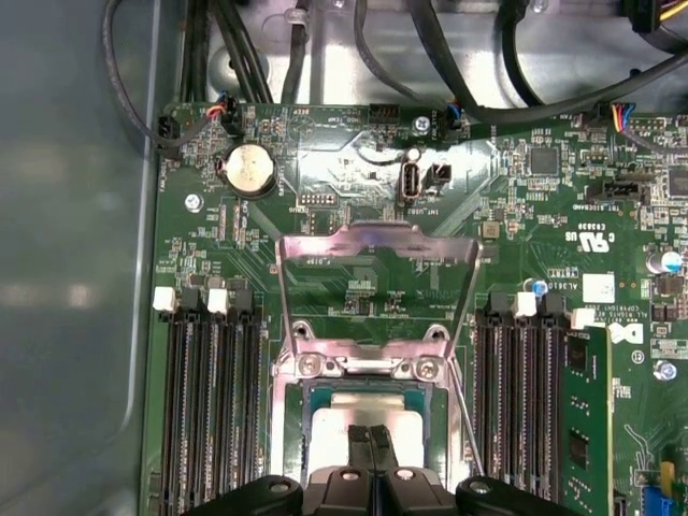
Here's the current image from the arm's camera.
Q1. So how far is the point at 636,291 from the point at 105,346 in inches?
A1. Approximately 8.2 in

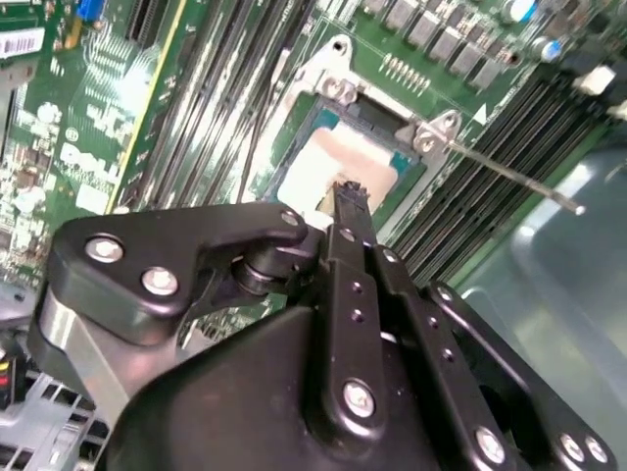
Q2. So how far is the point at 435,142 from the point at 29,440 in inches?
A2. Approximately 10.4 in

